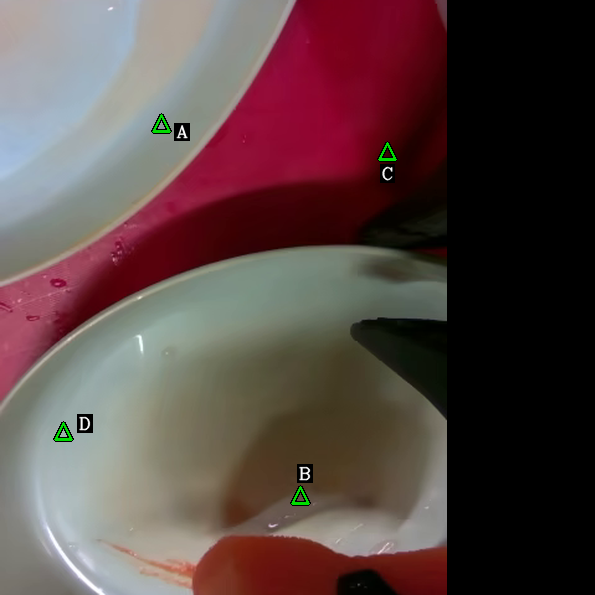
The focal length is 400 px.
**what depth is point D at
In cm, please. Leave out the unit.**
11.3

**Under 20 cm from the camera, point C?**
yep

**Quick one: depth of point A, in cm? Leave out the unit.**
8.4

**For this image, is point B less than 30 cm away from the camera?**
yep

